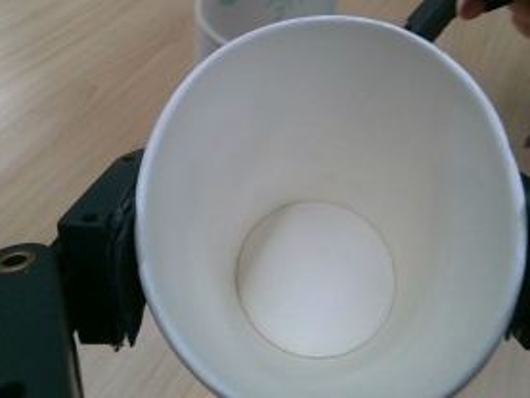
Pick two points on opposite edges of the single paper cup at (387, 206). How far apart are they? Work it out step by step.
Physical size ≈ 6.5 cm
Edges: (138, 206), (523, 206)
Size in pixels = 523 - 138 = 385 px
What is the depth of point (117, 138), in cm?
28.0
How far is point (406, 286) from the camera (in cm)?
10.2
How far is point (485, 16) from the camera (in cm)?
43.5
